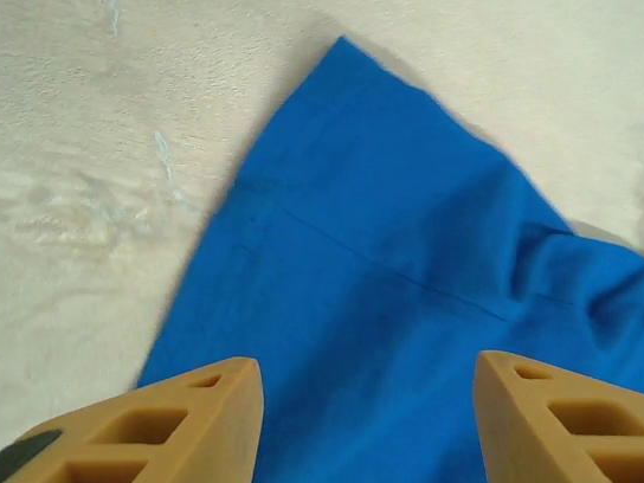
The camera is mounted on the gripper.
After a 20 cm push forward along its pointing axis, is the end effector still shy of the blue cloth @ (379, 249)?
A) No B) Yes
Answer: A) No
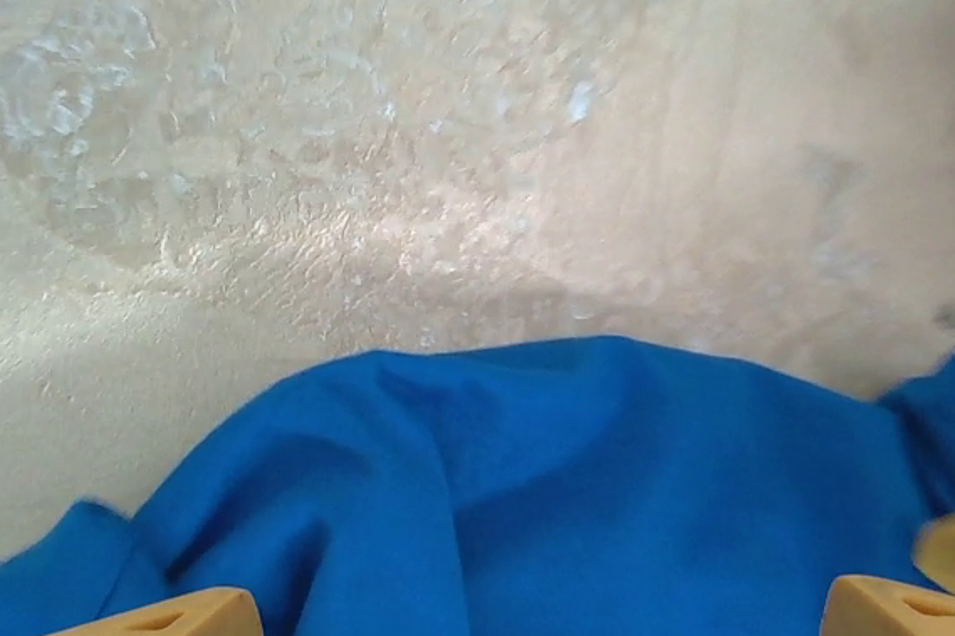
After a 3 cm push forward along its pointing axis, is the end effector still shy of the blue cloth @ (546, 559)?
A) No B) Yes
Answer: B) Yes
